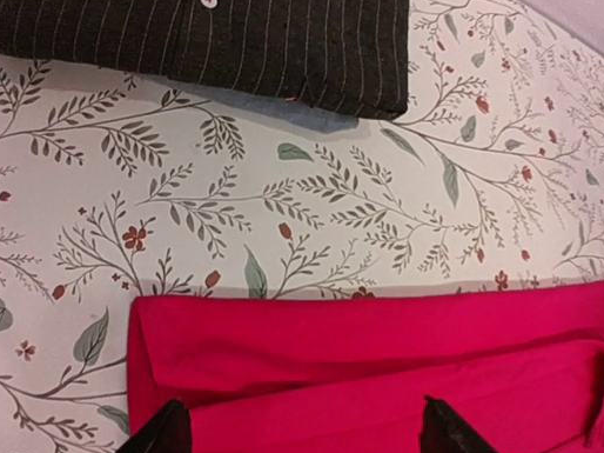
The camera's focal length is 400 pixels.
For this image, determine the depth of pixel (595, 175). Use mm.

Looks like 370 mm.

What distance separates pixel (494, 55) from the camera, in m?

The depth is 0.332 m.

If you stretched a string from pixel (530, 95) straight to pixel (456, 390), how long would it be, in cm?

That's roughly 28.8 cm.

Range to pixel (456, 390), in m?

Somewhere near 0.251 m.

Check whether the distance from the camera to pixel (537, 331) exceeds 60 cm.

no

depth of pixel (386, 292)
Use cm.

I'd say 25.0 cm.

